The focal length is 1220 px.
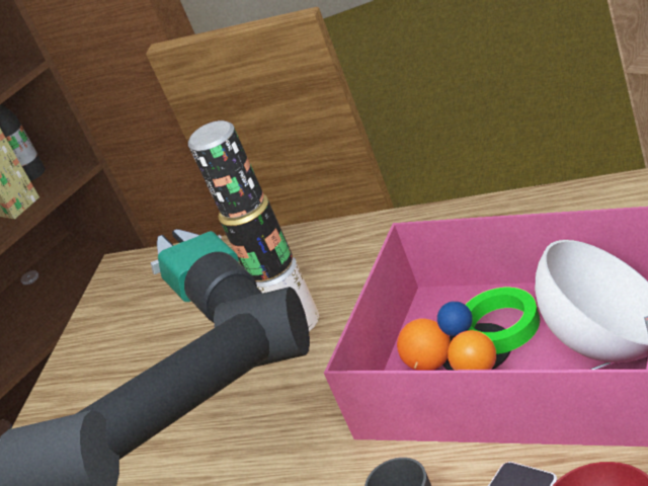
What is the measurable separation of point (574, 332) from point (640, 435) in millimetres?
139

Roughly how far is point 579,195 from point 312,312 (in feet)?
1.438

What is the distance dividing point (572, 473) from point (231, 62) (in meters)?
1.716

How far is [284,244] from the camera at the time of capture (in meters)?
1.729

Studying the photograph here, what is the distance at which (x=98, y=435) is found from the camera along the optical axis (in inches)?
42.49

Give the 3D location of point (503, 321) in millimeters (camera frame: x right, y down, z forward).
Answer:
(244, 107, 1664)

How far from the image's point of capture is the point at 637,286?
5.154 feet

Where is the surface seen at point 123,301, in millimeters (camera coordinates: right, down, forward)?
(-334, 97, 2031)

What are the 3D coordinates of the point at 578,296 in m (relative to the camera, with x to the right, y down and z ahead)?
(0.329, 0.069, 1.581)

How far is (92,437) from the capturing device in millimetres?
1067

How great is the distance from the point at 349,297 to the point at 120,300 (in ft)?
1.408

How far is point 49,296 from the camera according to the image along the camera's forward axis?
8.990 ft

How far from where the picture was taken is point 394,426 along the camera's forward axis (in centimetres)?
153.9

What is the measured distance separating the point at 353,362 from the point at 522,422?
244 millimetres

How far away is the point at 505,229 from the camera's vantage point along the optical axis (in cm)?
166.2

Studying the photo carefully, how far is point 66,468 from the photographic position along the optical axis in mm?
1042

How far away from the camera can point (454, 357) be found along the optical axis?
1.536 metres
